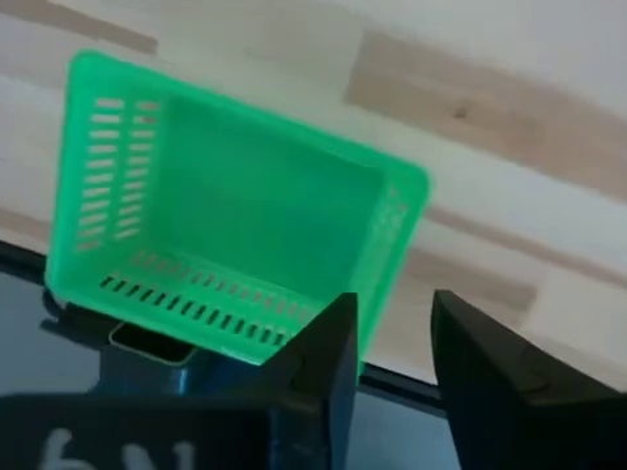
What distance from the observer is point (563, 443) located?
49mm

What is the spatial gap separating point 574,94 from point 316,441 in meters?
0.217

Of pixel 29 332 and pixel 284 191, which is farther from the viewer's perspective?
pixel 29 332

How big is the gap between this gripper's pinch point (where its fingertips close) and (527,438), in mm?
52

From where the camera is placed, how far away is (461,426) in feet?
0.269

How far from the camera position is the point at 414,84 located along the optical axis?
0.682 ft

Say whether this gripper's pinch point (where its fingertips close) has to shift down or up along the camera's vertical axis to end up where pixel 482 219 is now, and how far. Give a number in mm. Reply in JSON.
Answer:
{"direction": "up", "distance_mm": 27}

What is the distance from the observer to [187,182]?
244mm

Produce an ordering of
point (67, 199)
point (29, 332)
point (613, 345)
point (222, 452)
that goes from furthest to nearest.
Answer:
point (29, 332) > point (613, 345) > point (67, 199) > point (222, 452)

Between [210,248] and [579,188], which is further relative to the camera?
[210,248]

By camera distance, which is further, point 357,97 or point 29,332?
point 29,332

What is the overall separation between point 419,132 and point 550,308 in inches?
5.04

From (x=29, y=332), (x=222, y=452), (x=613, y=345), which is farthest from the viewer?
(x=29, y=332)

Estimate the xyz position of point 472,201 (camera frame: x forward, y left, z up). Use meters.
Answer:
(0.222, -0.086, 0.018)

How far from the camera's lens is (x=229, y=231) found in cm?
25.0

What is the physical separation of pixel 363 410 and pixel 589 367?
0.143 meters

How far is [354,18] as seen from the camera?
20.3 centimetres

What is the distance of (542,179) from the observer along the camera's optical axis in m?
0.211

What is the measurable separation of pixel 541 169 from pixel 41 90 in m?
0.272

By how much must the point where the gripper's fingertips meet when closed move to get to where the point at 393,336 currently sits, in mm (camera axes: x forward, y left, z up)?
(149, -29, -43)

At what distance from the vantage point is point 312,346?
0.073 m

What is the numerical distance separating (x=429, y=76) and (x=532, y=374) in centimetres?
17.7

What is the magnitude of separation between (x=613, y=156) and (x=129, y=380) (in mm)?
295

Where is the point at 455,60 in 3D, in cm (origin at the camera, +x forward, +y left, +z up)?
(20.1, -7.0, 8.5)

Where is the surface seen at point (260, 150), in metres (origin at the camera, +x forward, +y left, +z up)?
(0.230, 0.027, 0.045)

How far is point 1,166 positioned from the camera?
10.45 inches

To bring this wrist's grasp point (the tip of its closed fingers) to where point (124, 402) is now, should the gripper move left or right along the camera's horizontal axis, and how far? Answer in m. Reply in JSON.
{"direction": "left", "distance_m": 0.037}
